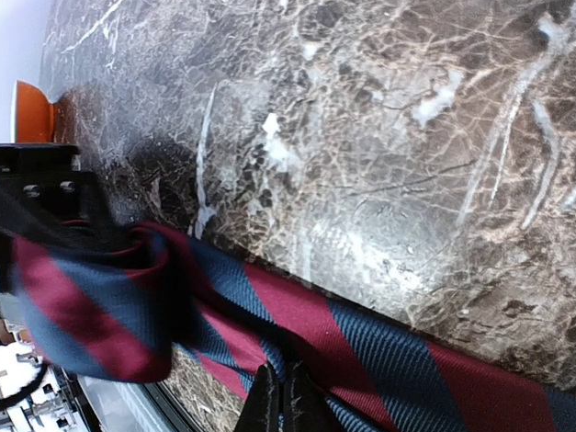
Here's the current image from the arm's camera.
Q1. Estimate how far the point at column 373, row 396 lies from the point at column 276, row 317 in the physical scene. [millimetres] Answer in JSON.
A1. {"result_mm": 37}

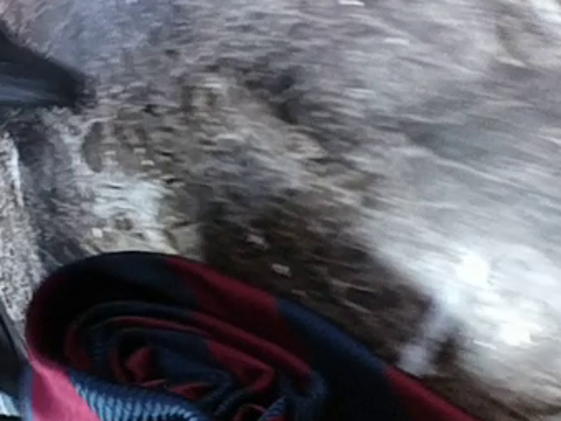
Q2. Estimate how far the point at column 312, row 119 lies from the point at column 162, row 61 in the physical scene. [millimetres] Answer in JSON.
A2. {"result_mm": 52}

